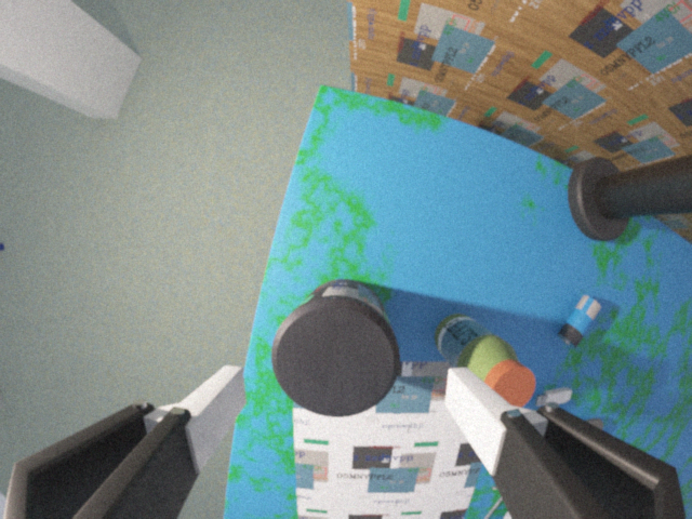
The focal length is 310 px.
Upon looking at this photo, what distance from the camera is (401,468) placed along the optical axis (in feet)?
0.92

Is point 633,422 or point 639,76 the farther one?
point 633,422

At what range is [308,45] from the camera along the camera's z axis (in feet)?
3.43

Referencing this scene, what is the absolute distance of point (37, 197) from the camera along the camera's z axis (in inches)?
44.61

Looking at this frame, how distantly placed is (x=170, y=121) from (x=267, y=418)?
4.204 ft

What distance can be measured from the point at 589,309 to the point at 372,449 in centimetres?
26.4

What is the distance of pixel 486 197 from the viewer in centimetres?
26.4

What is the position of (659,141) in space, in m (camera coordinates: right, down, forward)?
(0.459, -0.174, 0.263)

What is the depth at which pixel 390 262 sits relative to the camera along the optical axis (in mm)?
270

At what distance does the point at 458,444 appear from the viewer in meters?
0.28

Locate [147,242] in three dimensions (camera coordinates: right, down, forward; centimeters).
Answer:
(-82.4, -7.0, 110.7)

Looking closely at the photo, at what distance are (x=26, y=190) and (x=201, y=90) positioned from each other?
1380mm

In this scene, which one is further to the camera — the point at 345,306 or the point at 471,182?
the point at 471,182

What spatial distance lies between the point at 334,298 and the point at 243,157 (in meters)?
1.06

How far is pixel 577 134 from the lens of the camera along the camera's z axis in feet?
1.23

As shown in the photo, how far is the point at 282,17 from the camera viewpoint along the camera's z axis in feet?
3.42

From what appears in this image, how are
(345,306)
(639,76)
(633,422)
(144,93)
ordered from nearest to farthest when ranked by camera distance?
(345,306) < (639,76) < (633,422) < (144,93)
